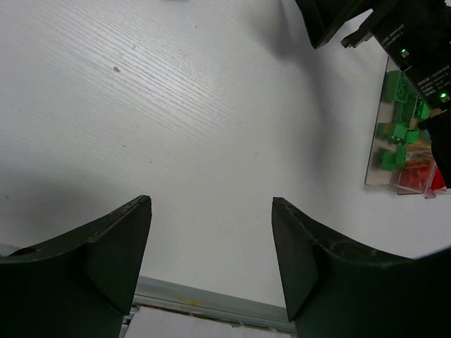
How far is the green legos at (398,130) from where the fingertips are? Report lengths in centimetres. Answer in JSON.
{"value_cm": 43.0}

